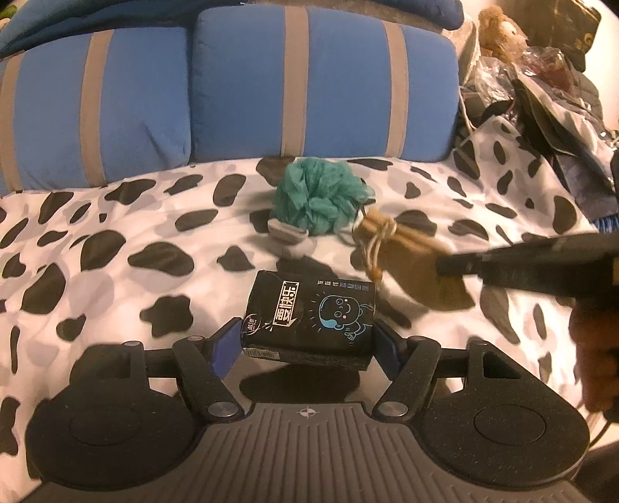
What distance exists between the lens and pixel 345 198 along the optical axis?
1.207 feet

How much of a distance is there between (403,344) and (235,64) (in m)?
0.515

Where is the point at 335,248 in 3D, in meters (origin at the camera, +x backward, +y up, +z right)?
(-0.379, 0.013, 0.037)

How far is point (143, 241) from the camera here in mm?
328

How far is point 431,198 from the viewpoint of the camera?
0.456m

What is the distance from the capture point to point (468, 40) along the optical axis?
56.1 centimetres

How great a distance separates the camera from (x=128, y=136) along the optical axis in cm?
40.5

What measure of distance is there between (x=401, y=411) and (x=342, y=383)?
0.197 meters

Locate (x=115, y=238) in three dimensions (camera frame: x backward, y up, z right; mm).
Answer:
(-321, 27, -255)

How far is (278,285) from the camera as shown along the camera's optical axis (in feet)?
0.507

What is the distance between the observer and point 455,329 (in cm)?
28.4

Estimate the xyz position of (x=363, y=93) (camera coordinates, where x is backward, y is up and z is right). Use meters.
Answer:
(-0.486, 0.320, 0.110)

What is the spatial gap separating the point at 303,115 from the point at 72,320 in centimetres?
48.8

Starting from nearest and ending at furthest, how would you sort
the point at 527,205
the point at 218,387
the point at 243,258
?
the point at 218,387
the point at 243,258
the point at 527,205

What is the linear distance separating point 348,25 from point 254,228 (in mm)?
444

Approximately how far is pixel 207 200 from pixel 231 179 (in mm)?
67

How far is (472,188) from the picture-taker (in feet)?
1.777

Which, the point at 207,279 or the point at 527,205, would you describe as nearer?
the point at 207,279

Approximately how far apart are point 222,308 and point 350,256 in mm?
174

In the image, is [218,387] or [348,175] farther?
[348,175]

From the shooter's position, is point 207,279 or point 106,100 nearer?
point 207,279

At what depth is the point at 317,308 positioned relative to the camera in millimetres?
146

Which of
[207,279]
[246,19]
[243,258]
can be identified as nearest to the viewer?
[207,279]
